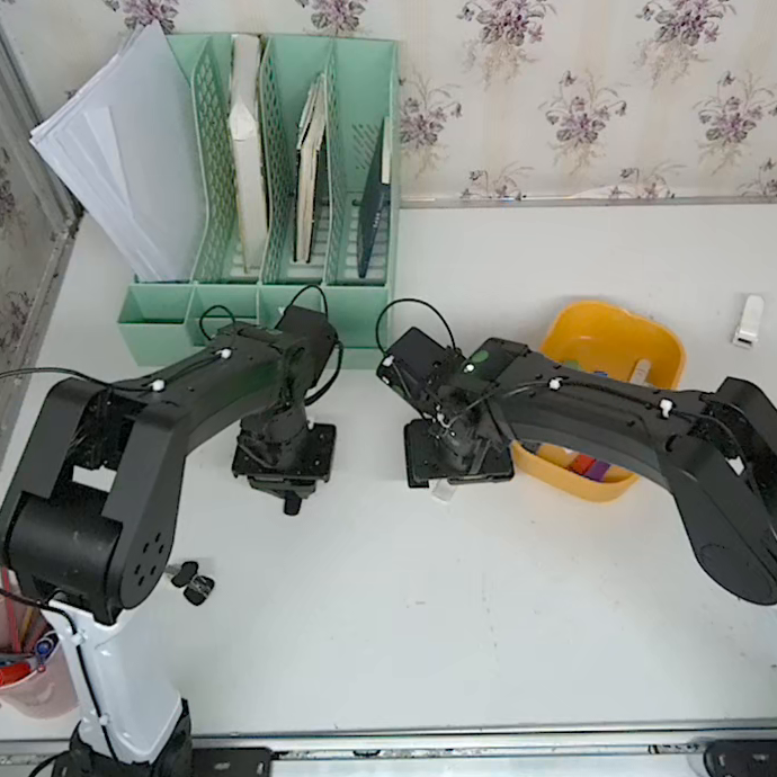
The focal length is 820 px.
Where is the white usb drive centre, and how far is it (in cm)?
(420, 512), 92.4 cm
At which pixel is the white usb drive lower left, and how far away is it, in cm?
(279, 589), 87.1 cm
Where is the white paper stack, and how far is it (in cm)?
(131, 145), 96.5 cm
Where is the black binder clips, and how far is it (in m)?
(198, 591), 0.858 m
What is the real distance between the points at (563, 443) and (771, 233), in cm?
74.3
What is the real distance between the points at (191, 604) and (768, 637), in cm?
56.4
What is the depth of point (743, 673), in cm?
83.2
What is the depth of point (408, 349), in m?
0.774
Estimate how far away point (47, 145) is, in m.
0.897
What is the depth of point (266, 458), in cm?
81.9
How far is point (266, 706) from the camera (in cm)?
85.0
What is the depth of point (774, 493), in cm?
55.8
